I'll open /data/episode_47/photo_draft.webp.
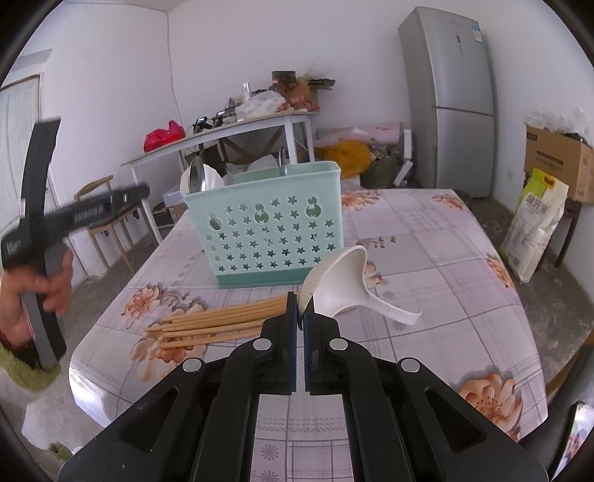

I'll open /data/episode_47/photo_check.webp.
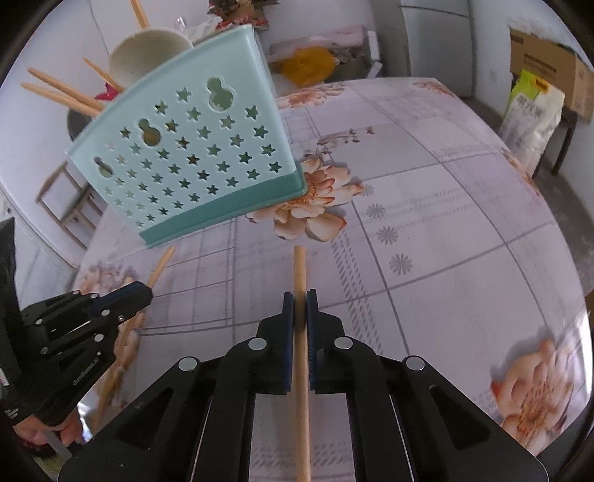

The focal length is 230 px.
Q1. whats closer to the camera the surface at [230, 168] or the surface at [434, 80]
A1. The surface at [230, 168].

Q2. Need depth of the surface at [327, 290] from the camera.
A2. 13.8 centimeters.

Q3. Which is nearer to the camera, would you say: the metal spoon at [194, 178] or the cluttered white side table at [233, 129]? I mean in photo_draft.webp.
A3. The metal spoon.

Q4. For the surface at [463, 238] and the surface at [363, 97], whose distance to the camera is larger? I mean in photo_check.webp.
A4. The surface at [363, 97].

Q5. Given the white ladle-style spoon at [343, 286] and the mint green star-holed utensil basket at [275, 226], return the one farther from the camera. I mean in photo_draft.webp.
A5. The mint green star-holed utensil basket.

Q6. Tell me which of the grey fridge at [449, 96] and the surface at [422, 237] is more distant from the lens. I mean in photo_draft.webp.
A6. The grey fridge at [449, 96].

